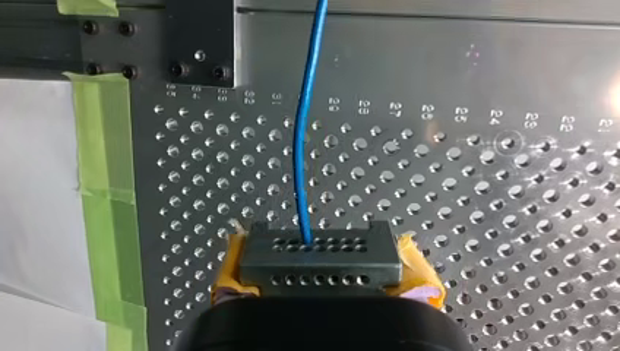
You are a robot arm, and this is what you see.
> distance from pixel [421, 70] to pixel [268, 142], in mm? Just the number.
113
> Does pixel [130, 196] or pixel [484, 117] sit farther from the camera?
pixel [130, 196]
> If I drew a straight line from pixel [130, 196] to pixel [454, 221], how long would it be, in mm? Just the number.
246
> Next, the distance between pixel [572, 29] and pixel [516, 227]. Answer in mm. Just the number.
120
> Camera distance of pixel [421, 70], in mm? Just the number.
271
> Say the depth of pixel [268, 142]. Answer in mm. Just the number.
309
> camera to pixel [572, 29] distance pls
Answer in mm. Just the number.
246
